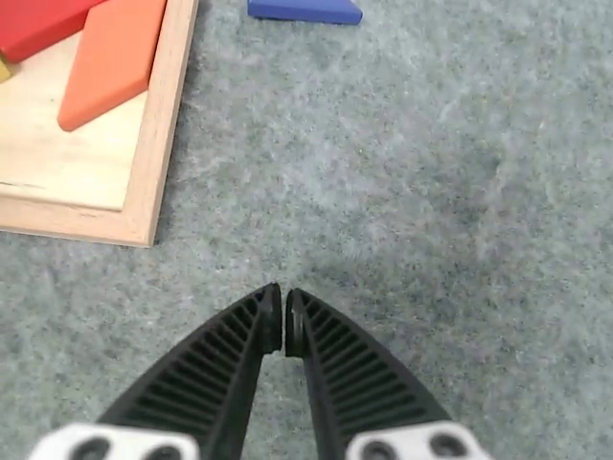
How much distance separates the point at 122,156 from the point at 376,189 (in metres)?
0.099

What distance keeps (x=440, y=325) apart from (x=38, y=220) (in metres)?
0.149

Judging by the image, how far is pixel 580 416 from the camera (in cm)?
16.3

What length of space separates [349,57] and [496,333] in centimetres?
12.7

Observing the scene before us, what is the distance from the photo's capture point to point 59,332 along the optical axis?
14.9 centimetres

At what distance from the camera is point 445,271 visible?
0.170 m

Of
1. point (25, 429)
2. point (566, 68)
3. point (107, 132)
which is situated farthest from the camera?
point (566, 68)

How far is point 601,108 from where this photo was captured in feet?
0.641

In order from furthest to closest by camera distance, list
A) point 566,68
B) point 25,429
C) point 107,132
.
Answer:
1. point 566,68
2. point 107,132
3. point 25,429

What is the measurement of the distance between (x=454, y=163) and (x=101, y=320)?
5.84 inches

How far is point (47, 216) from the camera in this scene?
0.151 metres

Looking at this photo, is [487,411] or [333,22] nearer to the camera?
[487,411]

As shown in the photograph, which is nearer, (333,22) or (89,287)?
(89,287)

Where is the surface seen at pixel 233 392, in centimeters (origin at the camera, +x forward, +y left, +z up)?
(8.9, 1.4, -3.4)

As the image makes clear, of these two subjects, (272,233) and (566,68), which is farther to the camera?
(566,68)

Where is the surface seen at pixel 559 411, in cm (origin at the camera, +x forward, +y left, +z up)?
(16.3, -9.6, -7.0)

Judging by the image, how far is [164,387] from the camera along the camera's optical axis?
3.50 inches

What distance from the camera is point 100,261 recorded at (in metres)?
0.156

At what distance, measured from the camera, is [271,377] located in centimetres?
15.4

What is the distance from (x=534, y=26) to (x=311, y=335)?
0.604 feet

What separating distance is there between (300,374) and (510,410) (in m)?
0.079

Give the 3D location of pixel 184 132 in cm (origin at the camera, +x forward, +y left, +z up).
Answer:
(17.0, 4.6, 3.6)

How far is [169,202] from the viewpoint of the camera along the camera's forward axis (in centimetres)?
16.4
